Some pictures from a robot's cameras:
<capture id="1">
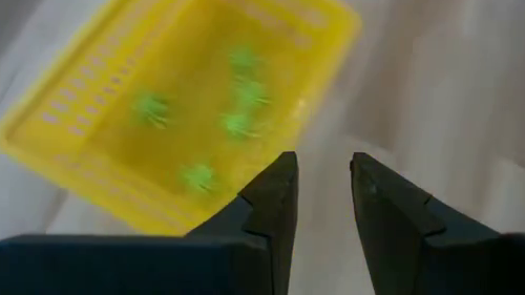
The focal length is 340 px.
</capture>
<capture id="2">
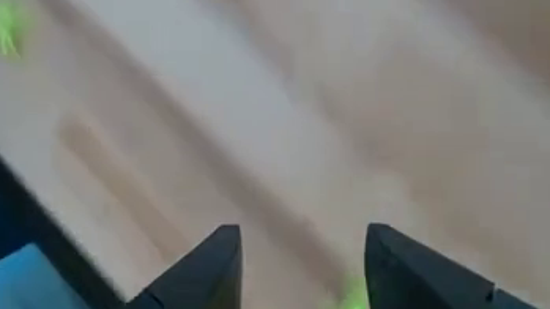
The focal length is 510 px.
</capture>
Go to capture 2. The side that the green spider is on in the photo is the left.
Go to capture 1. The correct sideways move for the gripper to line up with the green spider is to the left.
